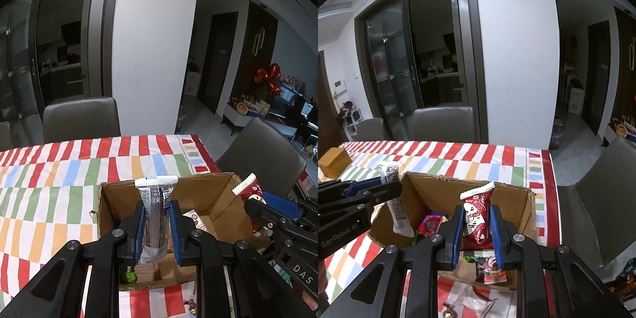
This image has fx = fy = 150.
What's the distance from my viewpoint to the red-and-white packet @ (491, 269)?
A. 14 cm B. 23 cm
B.

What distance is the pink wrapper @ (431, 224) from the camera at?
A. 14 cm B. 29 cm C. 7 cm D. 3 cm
B.

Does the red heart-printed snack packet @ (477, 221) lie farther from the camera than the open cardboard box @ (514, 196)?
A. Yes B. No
B.

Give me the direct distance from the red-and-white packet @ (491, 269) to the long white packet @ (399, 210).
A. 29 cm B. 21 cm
B.

